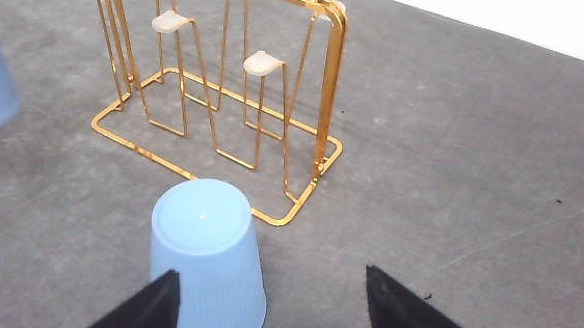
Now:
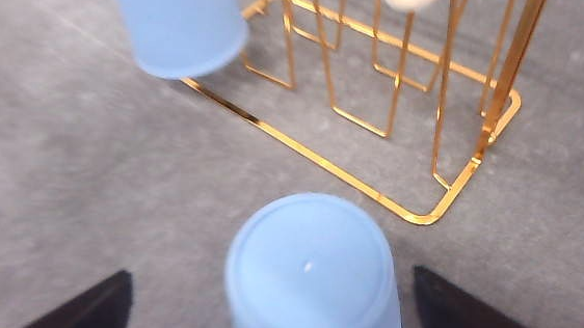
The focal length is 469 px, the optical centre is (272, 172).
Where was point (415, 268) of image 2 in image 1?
[275, 252]
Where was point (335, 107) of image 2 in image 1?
[217, 149]
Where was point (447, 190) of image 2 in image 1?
[294, 203]
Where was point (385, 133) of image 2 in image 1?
[252, 166]
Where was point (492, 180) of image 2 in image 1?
[323, 196]
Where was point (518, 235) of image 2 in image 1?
[339, 229]
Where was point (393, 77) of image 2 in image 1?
[256, 128]
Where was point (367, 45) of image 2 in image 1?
[240, 108]
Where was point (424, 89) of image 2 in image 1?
[279, 138]
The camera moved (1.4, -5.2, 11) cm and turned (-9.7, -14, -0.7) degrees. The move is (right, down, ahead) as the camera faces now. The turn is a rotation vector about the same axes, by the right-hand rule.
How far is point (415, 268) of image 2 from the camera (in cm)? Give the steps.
Same point in image 1: (275, 252)
Lens distortion: small
Corrected for the turn = (275, 252) rotated by (9.7, 14, 0.7) degrees = (391, 173)
Shift in y = 173 - 268 = -95 px
Pixels from centre = 173 - 172 = 1 px
Depth = (focal length · move down - pixels from centre · move ahead) / shift = (469 · (-5.2) - 1 · 11) / (-95) = (-2438.8 - 11) / (-95) = -2449.8 / (-95) = 25.8 cm
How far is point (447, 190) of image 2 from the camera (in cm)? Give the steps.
Same point in image 1: (294, 203)
Lens distortion: small
Corrected for the turn = (294, 203) rotated by (9.7, 14, 0.7) degrees = (413, 124)
Shift in y = 124 - 190 = -66 px
Pixels from centre = 124 - 172 = -48 px
Depth = (focal length · move down - pixels from centre · move ahead) / shift = (469 · (-5.2) - (-48) · 11) / (-66) = (-2438.8 - (-528)) / (-66) = -1910.8 / (-66) = 29.0 cm
